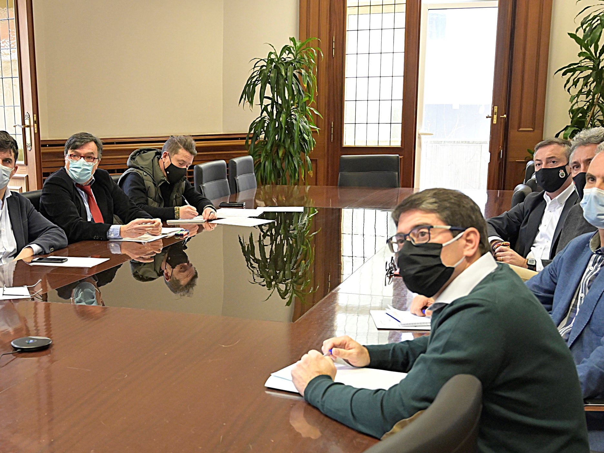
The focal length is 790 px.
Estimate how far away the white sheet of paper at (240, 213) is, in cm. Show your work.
Opposite edges: (216, 213), (263, 213)
Real span ~ 29.8 cm
Span in the image = 263 - 216 = 47 px
Depth = focal length * real span / span in the image = 790 * 29.8 / 47 = 500.9 cm
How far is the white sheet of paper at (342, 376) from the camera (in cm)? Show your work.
Opposite edges: (268, 377), (404, 377)
Real span ~ 32.0 cm
Span in the image = 404 - 268 = 136 px
Depth = focal length * real span / span in the image = 790 * 32.0 / 136 = 185.9 cm
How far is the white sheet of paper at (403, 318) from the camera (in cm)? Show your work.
Opposite edges: (372, 319), (430, 320)
Real span ~ 17.7 cm
Span in the image = sqrt((430 - 372)**2 + (320 - 319)**2) = 58 px
Depth = focal length * real span / span in the image = 790 * 17.7 / 58 = 241.1 cm
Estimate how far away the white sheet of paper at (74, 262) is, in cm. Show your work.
Opposite edges: (31, 260), (102, 263)
Real span ~ 30.8 cm
Span in the image = sqrt((102 - 31)**2 + (263 - 260)**2) = 71 px
Depth = focal length * real span / span in the image = 790 * 30.8 / 71 = 342.7 cm
